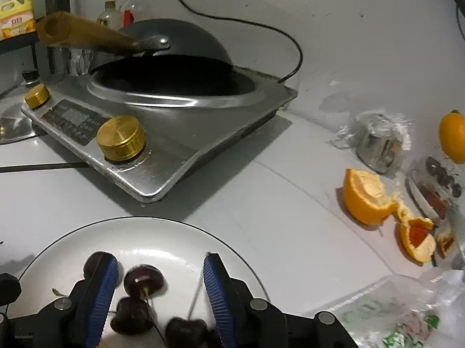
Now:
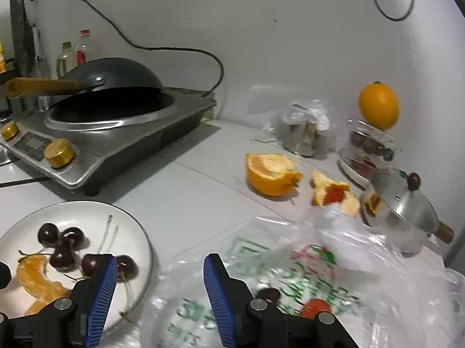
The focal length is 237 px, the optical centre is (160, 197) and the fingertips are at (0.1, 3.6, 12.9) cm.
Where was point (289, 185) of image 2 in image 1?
[387, 216]
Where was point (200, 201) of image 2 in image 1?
[297, 224]
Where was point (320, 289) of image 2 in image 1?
[406, 344]
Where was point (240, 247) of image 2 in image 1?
[361, 305]
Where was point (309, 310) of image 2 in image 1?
out of view
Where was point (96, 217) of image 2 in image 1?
[179, 248]
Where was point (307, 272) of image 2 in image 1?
[399, 325]
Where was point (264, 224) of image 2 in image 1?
[395, 285]
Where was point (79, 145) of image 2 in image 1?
[148, 129]
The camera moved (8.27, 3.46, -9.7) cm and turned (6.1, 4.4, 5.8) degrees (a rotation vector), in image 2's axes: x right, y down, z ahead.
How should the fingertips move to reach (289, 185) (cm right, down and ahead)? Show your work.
Match in image 1: (387, 216)
Lens distortion: too large to triangulate
Depth ≈ 30.7 cm
Right of the camera ≈ 18.8 cm
Down from the camera ≈ -1.7 cm
From the fingertips = (right, down, depth) - fingertips = (18.8, -1.7, 30.7) - (0.1, 3.6, 12.9) = (18.7, -5.3, 17.8) cm
Would the fingertips close on that exact spot? no
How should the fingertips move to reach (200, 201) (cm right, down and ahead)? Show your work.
Match in image 1: (297, 224)
Lens distortion: too large to triangulate
Depth ≈ 33.8 cm
Right of the camera = (x - centre x) × depth / focal length = (200 - 160) × 33.8 / 237 = 5.7 cm
Down from the camera = (y - centre y) × depth / focal length = (201 - 197) × 33.8 / 237 = 0.6 cm
From the fingertips = (right, down, depth) - fingertips = (5.7, 0.6, 33.8) - (0.1, 3.6, 12.9) = (5.6, -3.0, 20.9) cm
Would the fingertips close on that exact spot? no
